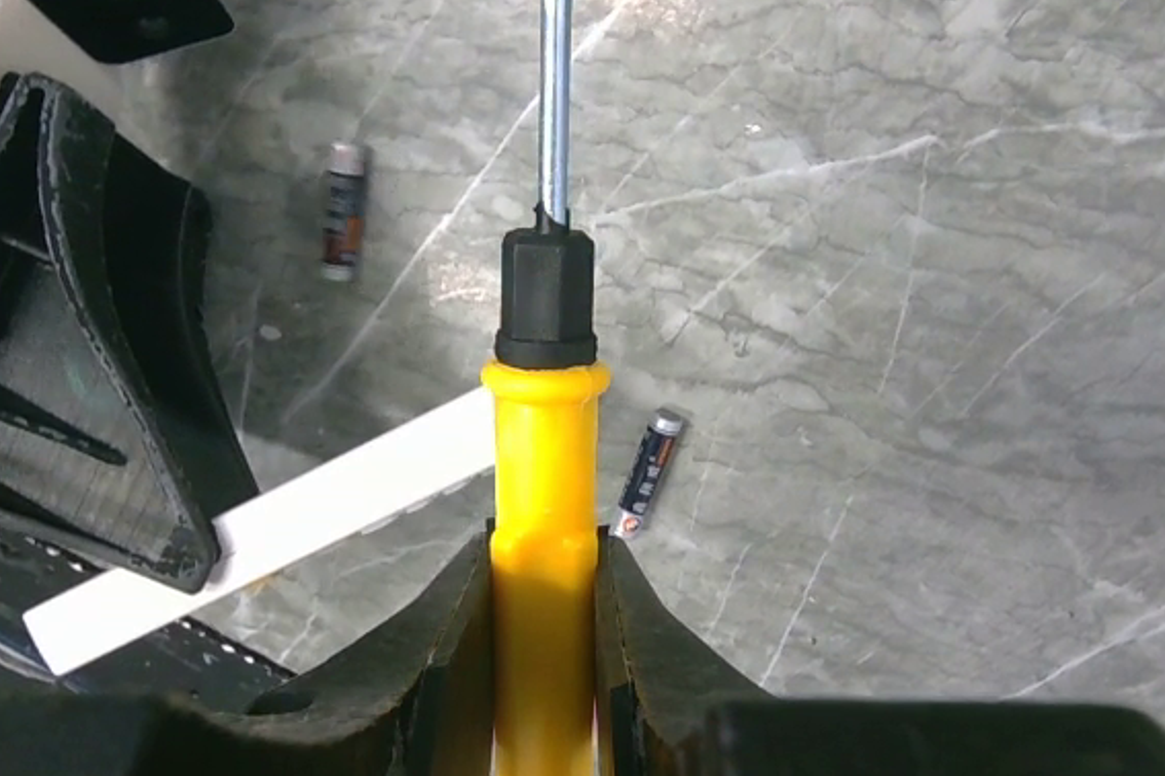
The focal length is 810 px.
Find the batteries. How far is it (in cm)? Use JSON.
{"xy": [342, 206], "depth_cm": 25.5}
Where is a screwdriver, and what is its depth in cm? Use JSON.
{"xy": [545, 458], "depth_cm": 11.8}
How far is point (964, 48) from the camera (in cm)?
19.9
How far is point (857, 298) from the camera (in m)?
0.224
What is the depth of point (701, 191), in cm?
22.7
